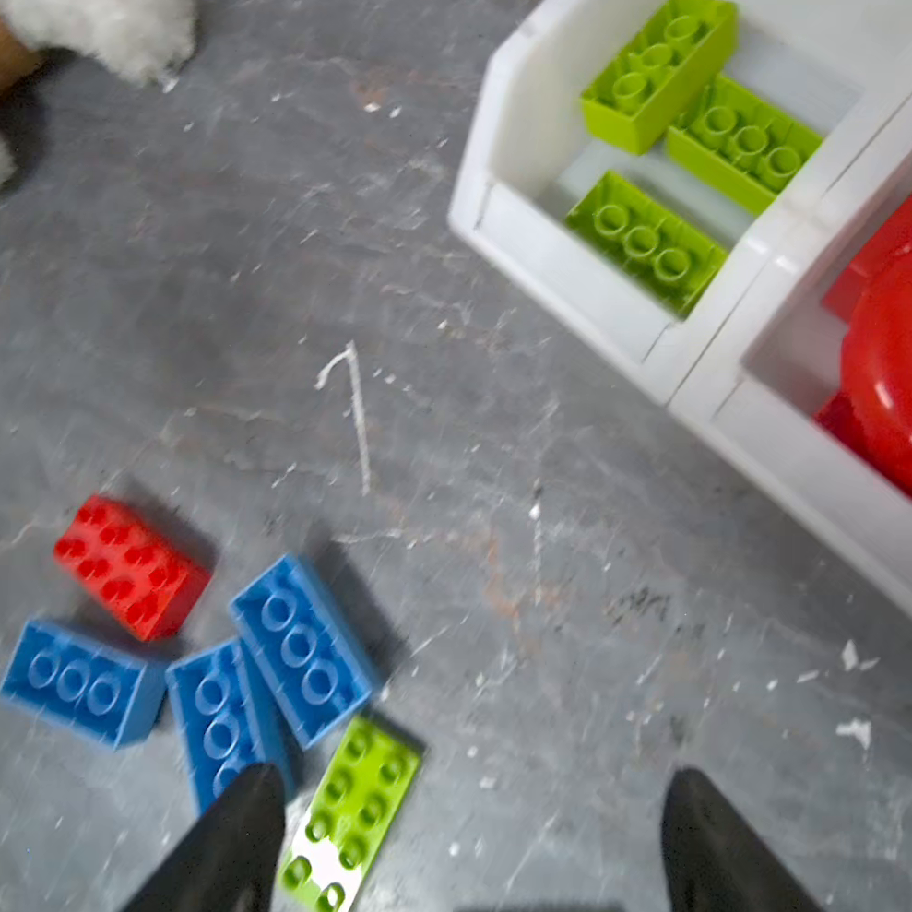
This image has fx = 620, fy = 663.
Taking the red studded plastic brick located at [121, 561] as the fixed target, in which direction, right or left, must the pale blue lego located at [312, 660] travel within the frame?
Left.
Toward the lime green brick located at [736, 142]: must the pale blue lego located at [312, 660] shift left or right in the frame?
Right.
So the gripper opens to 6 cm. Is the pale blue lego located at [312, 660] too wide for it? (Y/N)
N.
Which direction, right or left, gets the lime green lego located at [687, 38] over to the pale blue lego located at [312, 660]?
Left.
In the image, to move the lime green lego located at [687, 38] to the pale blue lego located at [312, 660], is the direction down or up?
Down.
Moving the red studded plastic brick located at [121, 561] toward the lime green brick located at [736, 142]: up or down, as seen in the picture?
Up.
